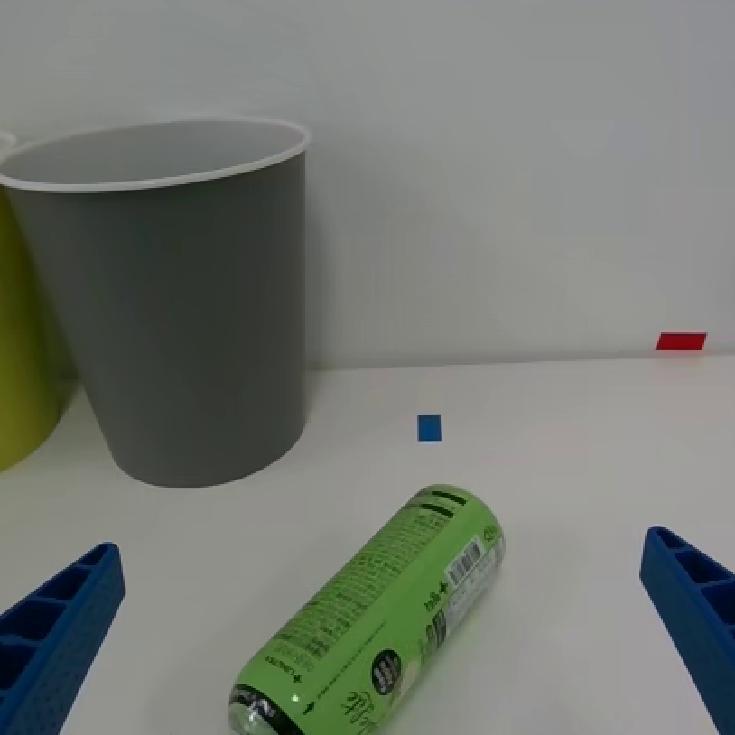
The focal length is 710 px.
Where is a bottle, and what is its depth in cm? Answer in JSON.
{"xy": [378, 623], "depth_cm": 32.8}
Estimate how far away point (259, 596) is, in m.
0.422
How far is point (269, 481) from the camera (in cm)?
51.9
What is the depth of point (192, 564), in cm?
44.7
